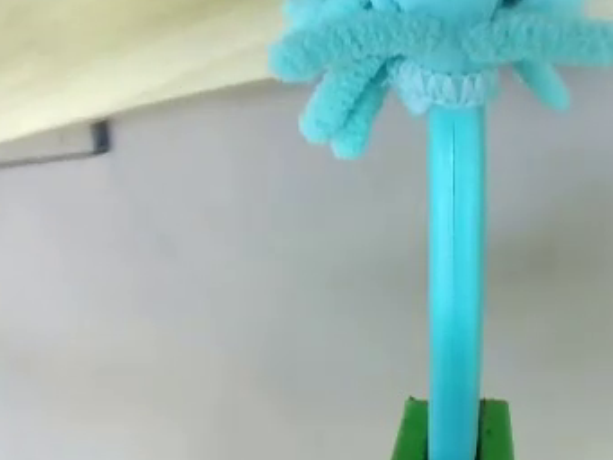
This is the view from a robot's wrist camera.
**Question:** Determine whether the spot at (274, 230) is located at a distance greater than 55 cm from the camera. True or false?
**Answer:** False

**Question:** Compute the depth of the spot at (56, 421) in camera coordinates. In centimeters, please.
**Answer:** 47.0

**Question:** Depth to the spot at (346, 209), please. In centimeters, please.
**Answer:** 35.0

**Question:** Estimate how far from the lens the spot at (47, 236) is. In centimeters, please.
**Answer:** 43.2

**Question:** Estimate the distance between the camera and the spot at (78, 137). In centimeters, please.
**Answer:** 40.5

